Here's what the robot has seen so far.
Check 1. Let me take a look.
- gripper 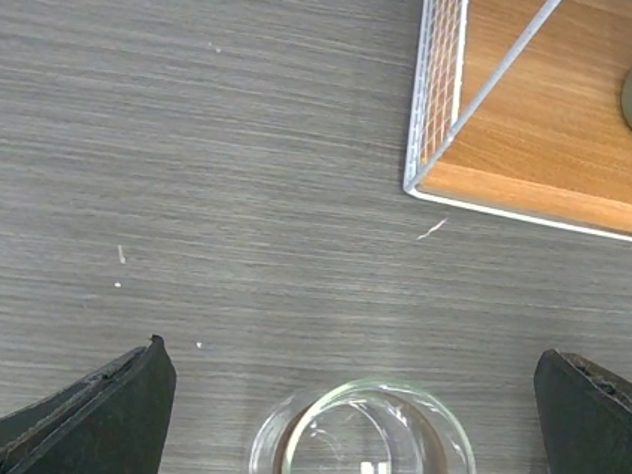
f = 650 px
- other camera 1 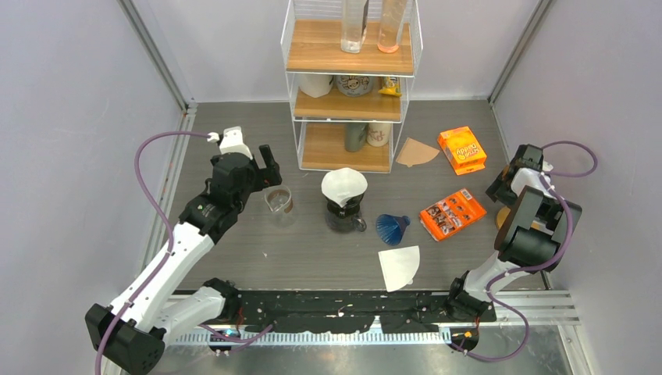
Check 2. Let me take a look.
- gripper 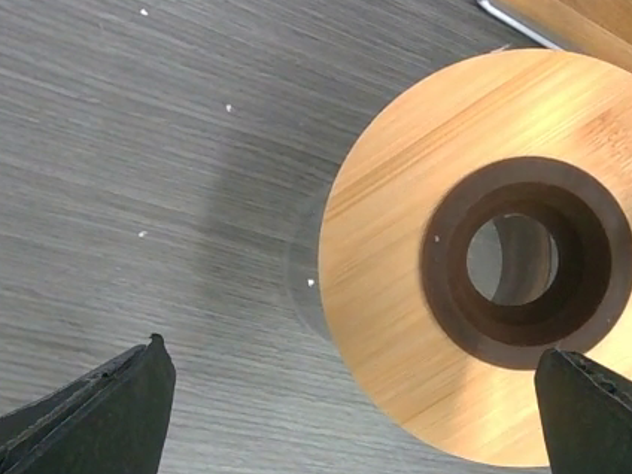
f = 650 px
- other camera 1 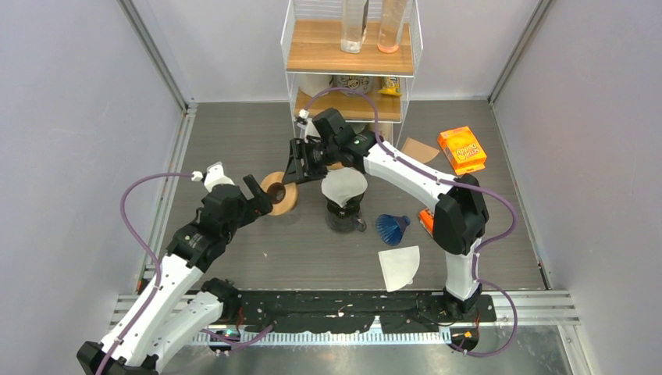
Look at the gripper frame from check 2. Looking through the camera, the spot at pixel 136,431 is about 126mm away.
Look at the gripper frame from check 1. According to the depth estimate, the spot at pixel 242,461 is 346mm from the camera.
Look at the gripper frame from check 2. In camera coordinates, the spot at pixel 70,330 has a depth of 284mm.
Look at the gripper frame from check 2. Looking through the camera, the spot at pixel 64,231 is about 289mm away.
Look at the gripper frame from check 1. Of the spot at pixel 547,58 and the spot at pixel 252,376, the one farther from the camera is the spot at pixel 547,58.
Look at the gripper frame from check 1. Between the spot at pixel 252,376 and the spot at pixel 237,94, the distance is 175mm.
